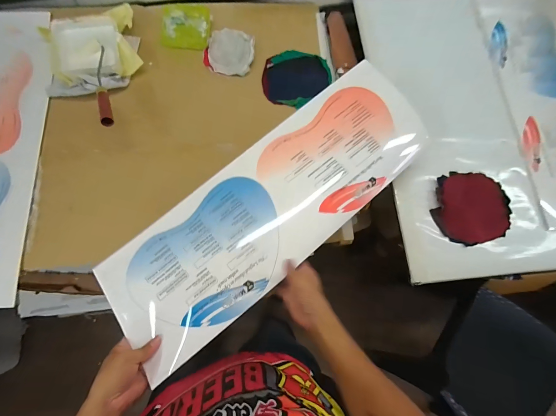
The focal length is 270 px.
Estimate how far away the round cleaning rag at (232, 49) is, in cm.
74.6
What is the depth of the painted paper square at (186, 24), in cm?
76.2
